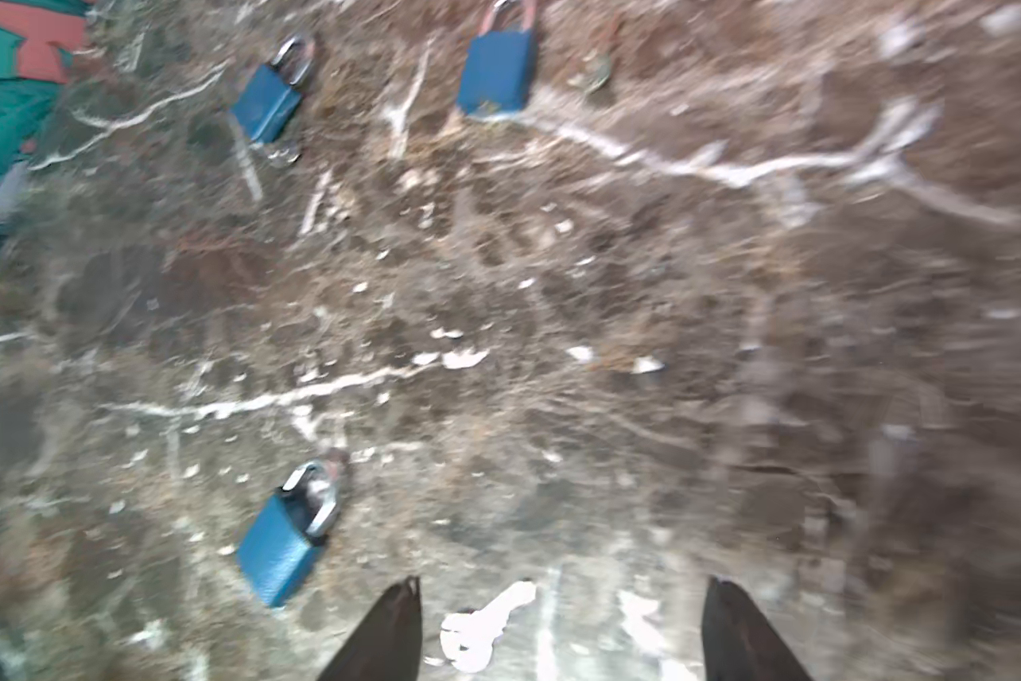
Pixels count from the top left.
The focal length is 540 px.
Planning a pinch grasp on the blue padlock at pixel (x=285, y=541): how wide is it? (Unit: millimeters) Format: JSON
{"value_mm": 35}
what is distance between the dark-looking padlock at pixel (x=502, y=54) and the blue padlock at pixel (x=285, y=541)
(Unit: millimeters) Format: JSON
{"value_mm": 238}
